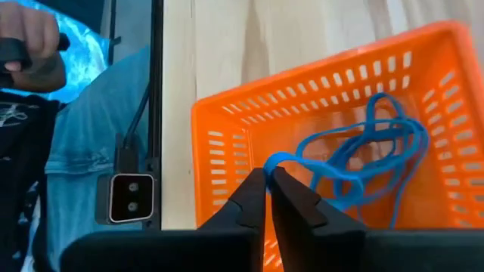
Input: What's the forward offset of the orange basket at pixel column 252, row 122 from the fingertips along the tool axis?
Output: 9.2 cm
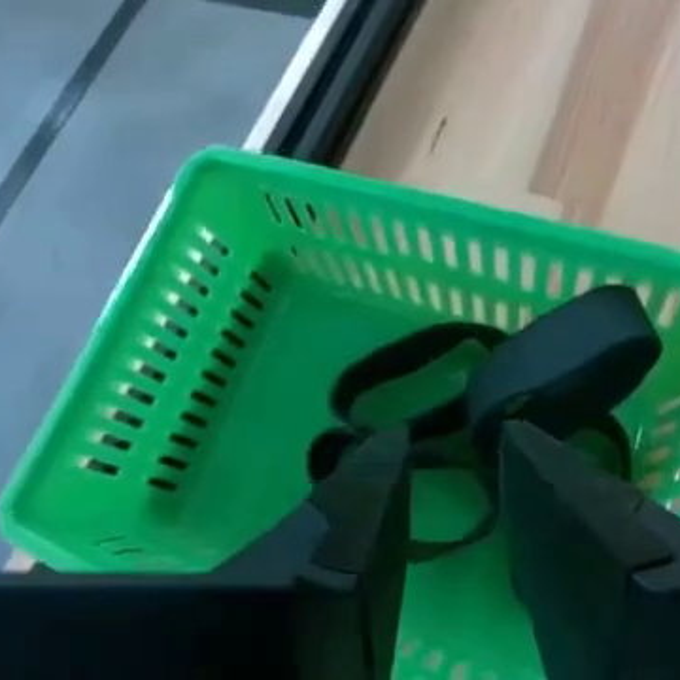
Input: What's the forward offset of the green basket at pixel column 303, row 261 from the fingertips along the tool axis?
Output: 10.0 cm
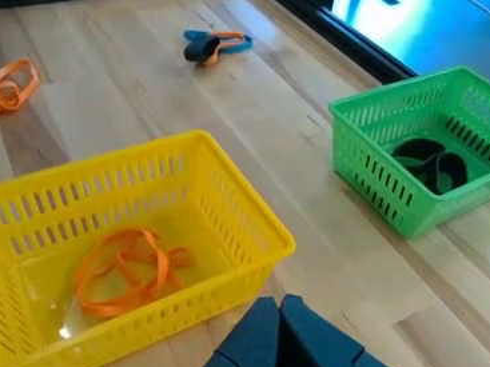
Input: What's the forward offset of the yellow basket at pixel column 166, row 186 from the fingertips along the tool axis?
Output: 18.9 cm
